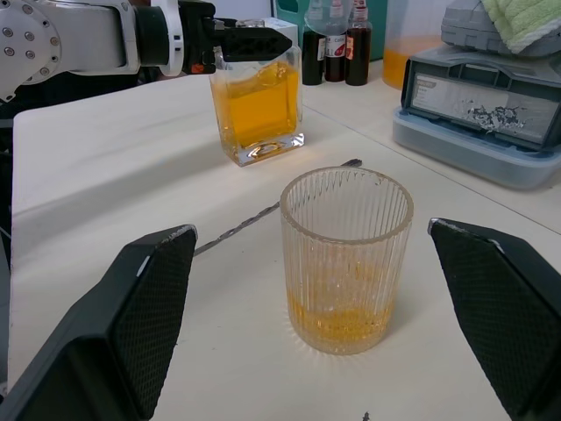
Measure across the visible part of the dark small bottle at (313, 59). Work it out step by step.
True size ~ 8.1 cm
Endpoints: (313, 32), (313, 84)
Size in pixels = 84 - 32 = 52 px
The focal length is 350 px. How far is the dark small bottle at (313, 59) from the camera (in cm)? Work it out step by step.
Distance from the camera = focal length * true size / size in pixels = 350 * 8.1 / 52 = 54.5 cm
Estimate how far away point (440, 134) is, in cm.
36.0
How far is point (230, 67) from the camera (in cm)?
32.5
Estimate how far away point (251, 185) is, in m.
0.36
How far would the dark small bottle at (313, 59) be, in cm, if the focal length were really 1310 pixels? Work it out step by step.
Distance from the camera = focal length * true size / size in pixels = 1310 * 8.1 / 52 = 204.1 cm
